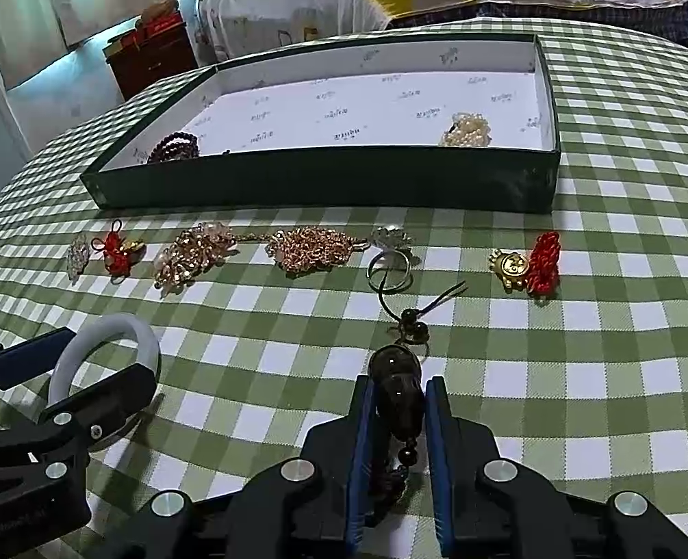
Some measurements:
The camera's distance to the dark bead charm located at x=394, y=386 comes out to 118 mm.
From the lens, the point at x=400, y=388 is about 117 mm away.
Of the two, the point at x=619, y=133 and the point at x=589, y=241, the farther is the point at x=619, y=133.
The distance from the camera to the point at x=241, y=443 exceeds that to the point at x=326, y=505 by 73 mm.
